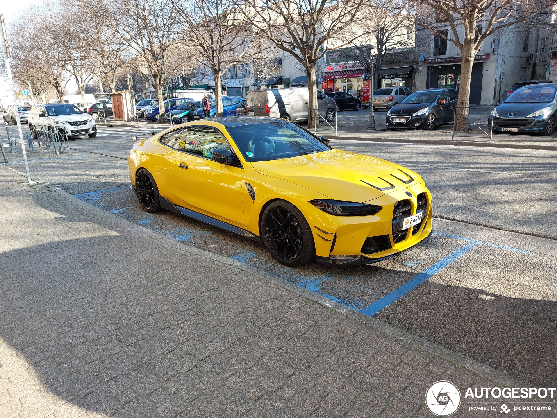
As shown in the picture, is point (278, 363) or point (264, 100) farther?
point (264, 100)

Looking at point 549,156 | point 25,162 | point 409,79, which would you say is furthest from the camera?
point 409,79

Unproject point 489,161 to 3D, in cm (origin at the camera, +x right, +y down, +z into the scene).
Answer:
(524, -118, 1052)

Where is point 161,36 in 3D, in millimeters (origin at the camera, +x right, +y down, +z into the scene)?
(-8424, -12365, 30391)

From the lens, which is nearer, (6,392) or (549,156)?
(6,392)

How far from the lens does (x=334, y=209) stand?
400cm

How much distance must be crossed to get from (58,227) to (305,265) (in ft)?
12.4

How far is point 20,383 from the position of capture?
9.08 ft

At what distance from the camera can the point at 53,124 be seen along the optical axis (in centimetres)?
1983

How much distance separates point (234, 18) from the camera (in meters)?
22.3

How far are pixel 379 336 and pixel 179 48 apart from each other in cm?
3440

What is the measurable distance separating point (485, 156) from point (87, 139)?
1793cm

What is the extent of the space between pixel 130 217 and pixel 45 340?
357 centimetres

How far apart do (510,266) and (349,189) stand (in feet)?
6.22

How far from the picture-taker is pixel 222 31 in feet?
82.5

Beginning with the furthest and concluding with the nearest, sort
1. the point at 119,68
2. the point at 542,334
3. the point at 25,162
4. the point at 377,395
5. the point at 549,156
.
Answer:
the point at 119,68, the point at 549,156, the point at 25,162, the point at 542,334, the point at 377,395

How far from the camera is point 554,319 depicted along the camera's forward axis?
132 inches

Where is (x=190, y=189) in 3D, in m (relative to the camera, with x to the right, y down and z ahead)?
(-1.17, -0.26, 5.61)

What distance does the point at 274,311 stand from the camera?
11.5 feet

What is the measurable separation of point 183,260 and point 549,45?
4585cm

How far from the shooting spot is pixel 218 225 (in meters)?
5.25

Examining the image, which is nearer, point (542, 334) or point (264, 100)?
point (542, 334)

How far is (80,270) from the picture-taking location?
451 cm
